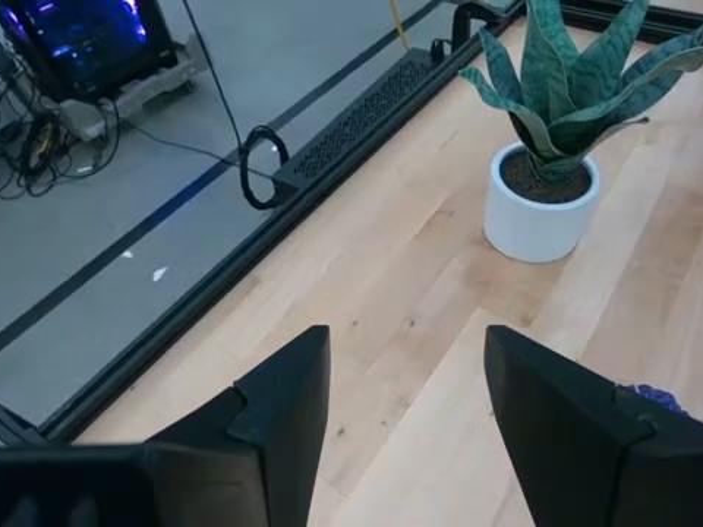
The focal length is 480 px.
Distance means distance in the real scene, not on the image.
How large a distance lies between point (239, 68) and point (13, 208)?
123.6 centimetres

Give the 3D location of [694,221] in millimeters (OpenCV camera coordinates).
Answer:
(339, -41, 452)

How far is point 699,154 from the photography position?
50.8 cm

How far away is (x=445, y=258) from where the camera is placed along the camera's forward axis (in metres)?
0.461

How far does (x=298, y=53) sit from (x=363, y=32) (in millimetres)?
383

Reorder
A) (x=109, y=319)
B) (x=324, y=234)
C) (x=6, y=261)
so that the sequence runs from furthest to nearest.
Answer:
(x=6, y=261), (x=109, y=319), (x=324, y=234)

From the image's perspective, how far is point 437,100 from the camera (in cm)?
62.3

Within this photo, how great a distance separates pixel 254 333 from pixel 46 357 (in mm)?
1468

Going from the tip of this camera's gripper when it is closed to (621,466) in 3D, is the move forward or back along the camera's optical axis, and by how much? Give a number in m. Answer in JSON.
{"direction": "back", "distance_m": 0.051}

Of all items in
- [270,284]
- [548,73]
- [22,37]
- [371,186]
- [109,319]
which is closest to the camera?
[548,73]

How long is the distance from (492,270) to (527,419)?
14.92 inches

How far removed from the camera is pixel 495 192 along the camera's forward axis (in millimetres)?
422

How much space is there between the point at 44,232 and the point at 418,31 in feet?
6.620

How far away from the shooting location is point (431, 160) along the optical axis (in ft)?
1.809

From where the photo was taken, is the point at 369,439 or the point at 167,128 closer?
the point at 369,439

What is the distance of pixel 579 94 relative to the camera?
1.167ft

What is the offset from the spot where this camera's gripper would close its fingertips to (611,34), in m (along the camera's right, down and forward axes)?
(0.167, -0.180, 0.214)

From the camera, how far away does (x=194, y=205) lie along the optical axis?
193.5cm

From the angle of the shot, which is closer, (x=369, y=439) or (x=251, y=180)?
(x=369, y=439)

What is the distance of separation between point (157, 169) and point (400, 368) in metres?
1.993

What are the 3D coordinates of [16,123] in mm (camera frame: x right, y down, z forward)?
(-1621, -678, 2341)

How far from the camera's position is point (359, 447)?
0.360 m

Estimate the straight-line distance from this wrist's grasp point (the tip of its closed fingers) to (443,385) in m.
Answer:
0.291

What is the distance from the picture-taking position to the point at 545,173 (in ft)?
1.307

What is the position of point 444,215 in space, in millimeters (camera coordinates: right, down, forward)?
(98, -50, 495)

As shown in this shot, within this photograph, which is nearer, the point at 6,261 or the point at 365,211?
the point at 365,211

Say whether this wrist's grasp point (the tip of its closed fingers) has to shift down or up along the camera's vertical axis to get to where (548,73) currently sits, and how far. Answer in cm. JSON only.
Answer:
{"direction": "up", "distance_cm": 16.0}
